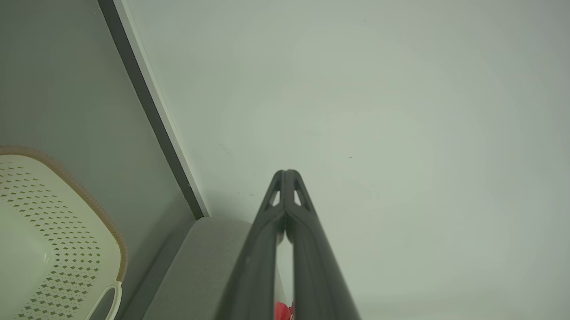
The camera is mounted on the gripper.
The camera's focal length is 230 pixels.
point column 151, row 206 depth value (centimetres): 68
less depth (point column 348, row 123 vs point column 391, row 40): point column 391, row 40
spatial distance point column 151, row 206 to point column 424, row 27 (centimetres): 88
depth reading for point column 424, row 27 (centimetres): 51
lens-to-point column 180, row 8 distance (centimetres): 50
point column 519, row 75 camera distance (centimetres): 50
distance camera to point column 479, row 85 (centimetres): 52
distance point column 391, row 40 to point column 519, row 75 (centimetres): 31
